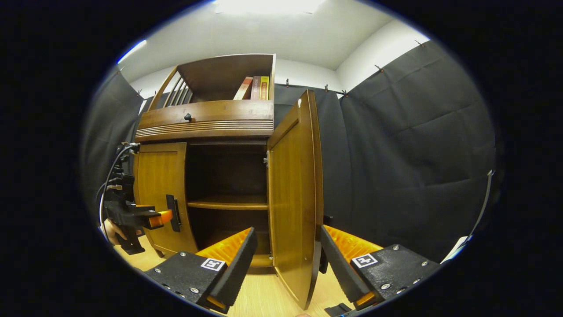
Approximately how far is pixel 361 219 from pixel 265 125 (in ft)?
3.012

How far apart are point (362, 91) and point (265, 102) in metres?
0.983

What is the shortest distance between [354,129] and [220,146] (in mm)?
998

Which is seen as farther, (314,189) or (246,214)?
(246,214)

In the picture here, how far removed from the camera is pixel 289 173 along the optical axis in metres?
0.226

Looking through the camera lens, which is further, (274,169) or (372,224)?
(372,224)

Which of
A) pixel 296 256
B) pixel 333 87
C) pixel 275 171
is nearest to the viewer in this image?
pixel 296 256

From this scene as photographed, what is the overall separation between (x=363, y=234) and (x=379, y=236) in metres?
0.146

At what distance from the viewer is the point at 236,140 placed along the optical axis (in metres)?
0.415

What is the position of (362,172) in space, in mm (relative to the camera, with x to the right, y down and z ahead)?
(566, 88, 883)

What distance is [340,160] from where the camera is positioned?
100.0 cm

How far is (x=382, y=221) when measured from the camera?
62.6 centimetres

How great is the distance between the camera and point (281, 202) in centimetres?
27.4

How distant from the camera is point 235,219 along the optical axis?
70.9 cm

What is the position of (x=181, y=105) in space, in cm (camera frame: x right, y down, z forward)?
(-37.7, -23.7, 38.4)

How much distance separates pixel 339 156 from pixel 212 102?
0.924m

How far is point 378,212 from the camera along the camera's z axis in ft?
2.209

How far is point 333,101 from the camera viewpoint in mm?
1149

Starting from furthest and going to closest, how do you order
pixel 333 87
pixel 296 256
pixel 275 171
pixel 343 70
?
pixel 343 70 > pixel 333 87 > pixel 275 171 > pixel 296 256

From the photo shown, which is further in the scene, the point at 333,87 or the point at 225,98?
the point at 333,87

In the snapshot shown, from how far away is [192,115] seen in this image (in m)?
0.386

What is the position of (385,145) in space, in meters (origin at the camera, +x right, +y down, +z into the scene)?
(0.646, -0.114, 0.711)

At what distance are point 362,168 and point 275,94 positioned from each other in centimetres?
95.1
